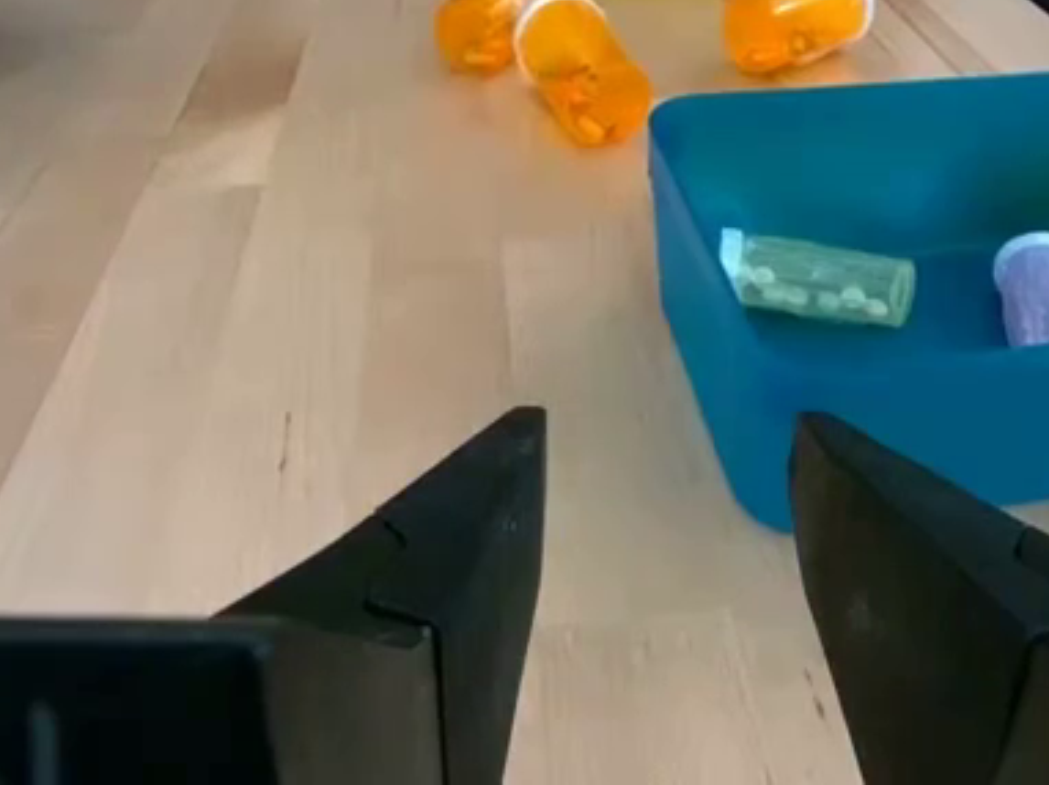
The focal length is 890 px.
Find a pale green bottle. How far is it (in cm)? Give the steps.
Location: (819, 278)
Opposite edges: (807, 316), (820, 246)
Span in the image = sqrt((820 - 807)**2 + (316 - 246)**2) = 71 px
Actual span ~ 2.3 cm
Depth = focal length * actual span / span in the image = 890 * 2.3 / 71 = 28.8 cm
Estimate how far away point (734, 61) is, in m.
0.457
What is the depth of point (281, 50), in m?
0.460
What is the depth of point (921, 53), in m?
0.469
